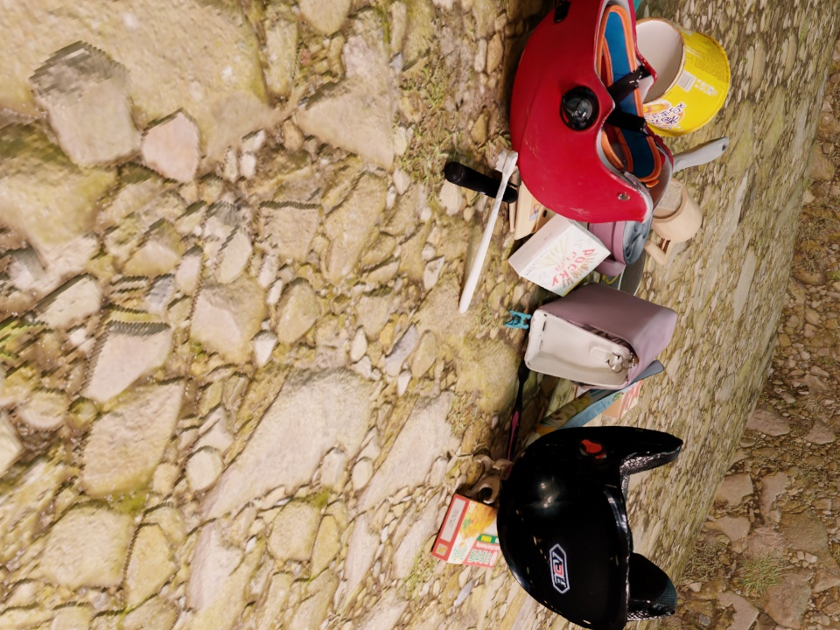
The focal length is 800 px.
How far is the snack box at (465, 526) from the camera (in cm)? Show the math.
Edge pixels: (482, 502), (459, 564)
Actual size ≈ 8.4 cm
Size in pixels = sqrt((482 - 459)^2 + (564 - 502)^2) = 66 px
Depth = focal length * actual size / size in pixels = 800 * 8.4 / 66 = 101.8 cm
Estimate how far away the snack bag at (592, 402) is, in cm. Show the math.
Edge pixels: (540, 435), (659, 361)
Actual size ≈ 19.4 cm
Size in pixels = sqrt((659 - 540)^2 + (435 - 361)^2) = 140 px
Depth = focal length * actual size / size in pixels = 800 * 19.4 / 140 = 110.9 cm
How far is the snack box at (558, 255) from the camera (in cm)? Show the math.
Edge pixels: (530, 281), (587, 229)
Actual size ≈ 9.4 cm
Size in pixels = sqrt((587 - 530)^2 + (281 - 229)^2) = 77 px
Depth = focal length * actual size / size in pixels = 800 * 9.4 / 77 = 97.7 cm
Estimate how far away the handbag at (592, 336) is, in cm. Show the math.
Edge pixels: (532, 314), (663, 350)
Actual size ≈ 17.9 cm
Size in pixels = sqrt((663 - 532)^2 + (350 - 314)^2) = 136 px
Depth = focal length * actual size / size in pixels = 800 * 17.9 / 136 = 105.3 cm
